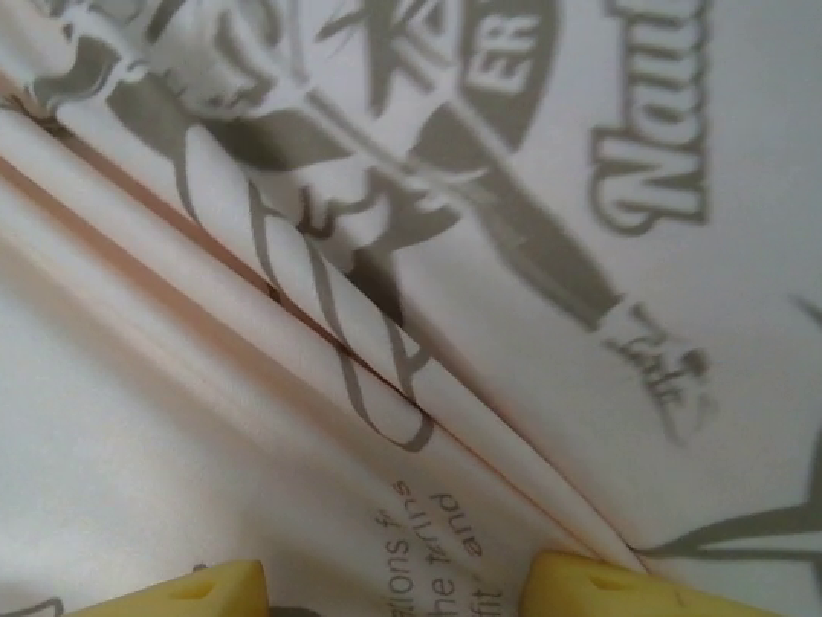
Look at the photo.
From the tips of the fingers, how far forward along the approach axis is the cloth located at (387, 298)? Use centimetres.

2.5 centimetres

